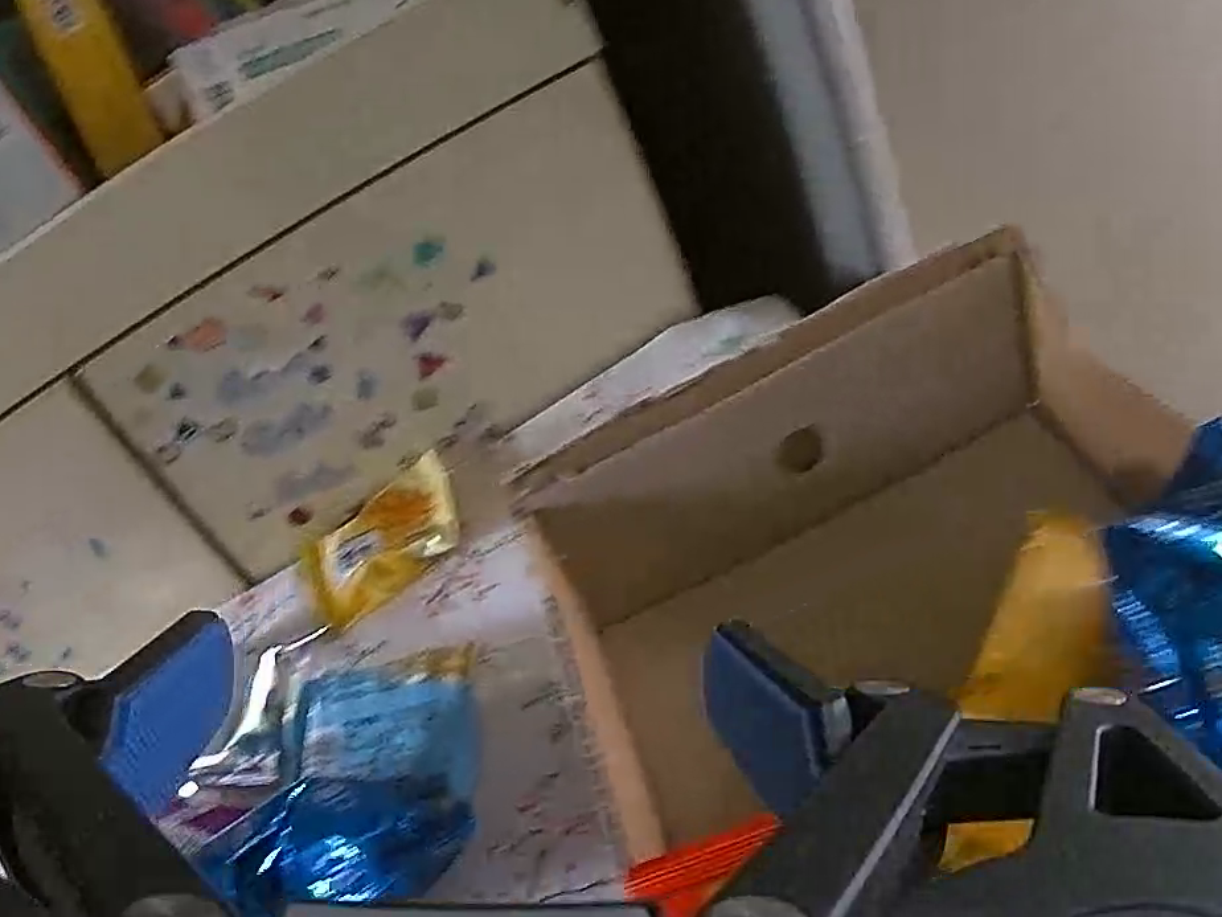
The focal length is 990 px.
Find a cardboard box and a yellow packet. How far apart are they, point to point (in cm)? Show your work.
Cardboard box: at (839, 490), depth ≈ 32.3 cm
Yellow packet: at (405, 525), depth ≈ 44.1 cm
Offset in the image plane ≈ 15.9 cm
Depth offset = 44.1 - 32.3 = 11.8 cm
Total distance = sqrt(offset in the image plane^2 + depth offset^2) = sqrt(15.9^2 + 11.8^2) = 19.8 cm
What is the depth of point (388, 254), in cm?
41.7
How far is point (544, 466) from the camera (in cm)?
30.3
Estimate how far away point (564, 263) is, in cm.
44.5
